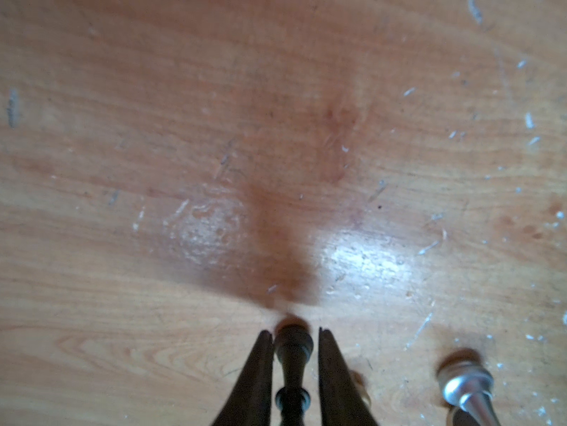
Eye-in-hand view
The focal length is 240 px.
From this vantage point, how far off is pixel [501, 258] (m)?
roughly 0.10 m

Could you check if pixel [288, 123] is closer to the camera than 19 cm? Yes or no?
yes

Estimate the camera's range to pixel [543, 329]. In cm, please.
roughly 11 cm

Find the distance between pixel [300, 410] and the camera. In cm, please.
roughly 9 cm

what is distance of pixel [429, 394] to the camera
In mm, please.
roughly 133 mm

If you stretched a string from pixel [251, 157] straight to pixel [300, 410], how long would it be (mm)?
roughly 89 mm

